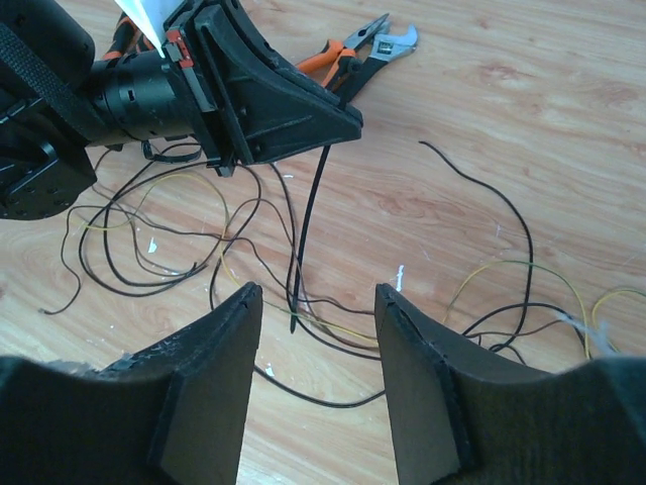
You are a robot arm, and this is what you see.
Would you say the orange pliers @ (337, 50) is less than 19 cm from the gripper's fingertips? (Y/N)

N

